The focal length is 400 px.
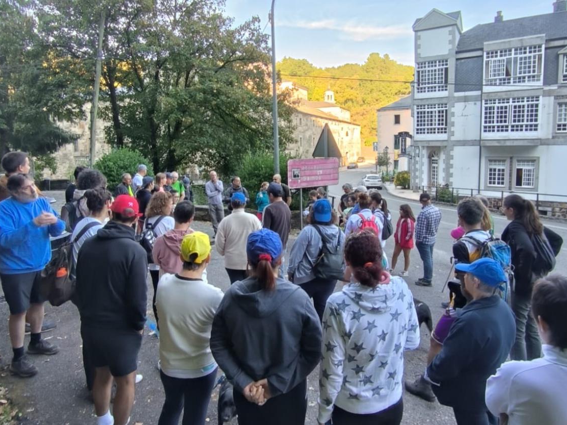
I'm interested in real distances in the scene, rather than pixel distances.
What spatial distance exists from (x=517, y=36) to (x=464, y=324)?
3525 centimetres

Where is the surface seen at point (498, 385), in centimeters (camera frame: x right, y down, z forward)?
(97, 78, 180)

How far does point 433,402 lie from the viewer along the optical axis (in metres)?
3.69

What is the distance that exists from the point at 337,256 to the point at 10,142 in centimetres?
3119

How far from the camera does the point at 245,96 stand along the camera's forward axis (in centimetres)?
2138

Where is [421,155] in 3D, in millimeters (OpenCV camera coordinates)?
(12139, -4992, 34955)

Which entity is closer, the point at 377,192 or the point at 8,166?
the point at 8,166

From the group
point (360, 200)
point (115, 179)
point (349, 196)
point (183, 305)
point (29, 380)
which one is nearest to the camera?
point (183, 305)

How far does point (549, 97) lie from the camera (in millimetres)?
28695

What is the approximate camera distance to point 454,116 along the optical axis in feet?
106

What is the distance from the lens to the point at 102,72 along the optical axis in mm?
22273

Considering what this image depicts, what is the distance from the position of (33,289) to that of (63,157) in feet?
174

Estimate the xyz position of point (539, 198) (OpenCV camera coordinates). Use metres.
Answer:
(17.82, -0.97, 27.73)

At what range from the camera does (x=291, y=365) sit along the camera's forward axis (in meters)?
2.23

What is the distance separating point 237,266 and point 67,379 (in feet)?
6.77

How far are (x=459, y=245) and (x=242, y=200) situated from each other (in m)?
2.54

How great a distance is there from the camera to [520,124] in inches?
1168

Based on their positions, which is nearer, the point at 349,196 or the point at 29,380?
the point at 29,380

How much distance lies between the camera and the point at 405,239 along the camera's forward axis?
7499mm

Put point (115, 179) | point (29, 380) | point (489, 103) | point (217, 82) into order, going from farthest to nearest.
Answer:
1. point (489, 103)
2. point (217, 82)
3. point (115, 179)
4. point (29, 380)

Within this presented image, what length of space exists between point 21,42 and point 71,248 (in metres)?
22.6

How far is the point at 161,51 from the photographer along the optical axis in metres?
21.2

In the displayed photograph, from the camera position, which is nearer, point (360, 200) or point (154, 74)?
point (360, 200)
